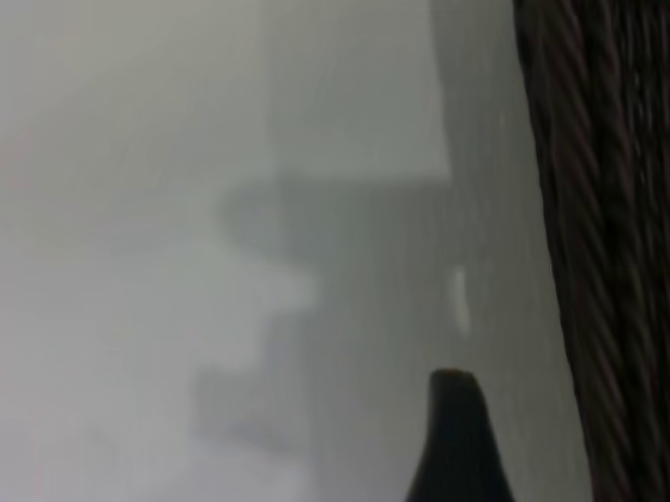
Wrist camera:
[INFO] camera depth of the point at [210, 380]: 28.8 cm.
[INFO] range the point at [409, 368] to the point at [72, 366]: 13.1 cm.
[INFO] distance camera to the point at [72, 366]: 29.0 cm.
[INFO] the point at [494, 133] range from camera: 28.8 cm.
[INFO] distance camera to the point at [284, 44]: 29.2 cm.
